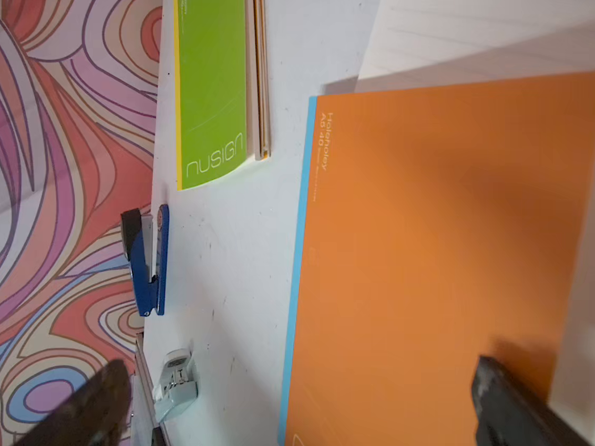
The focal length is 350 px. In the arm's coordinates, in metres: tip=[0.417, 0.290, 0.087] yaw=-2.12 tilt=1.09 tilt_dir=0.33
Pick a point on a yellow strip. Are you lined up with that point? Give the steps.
Yellow strip: pixel (178, 61)
Going straight down, the gripper lands at: (438, 343)
Offset right in the picture: about -0.304 m
Offset up in the picture: about 0.208 m
Picture right, in the arm's axes = (cos(yaw), sin(yaw)) = (cos(-2.12), sin(-2.12)) = (-0.522, -0.853)
Picture up, in the arm's axes = (-sin(yaw), cos(yaw)) = (0.853, -0.522)
Move = offset right * picture right + offset up * picture up = -0.304 * (-0.522, -0.853) + 0.208 * (0.853, -0.522) = (0.336, 0.151) m
New position = tip + move = (0.417, 0.290) + (0.336, 0.151) = (0.753, 0.441) m
Distance to move = sqrt(0.336^2 + 0.151^2) = 0.368 m
Lined up (within 0.02 m)? 0.368 >= 0.02, so no
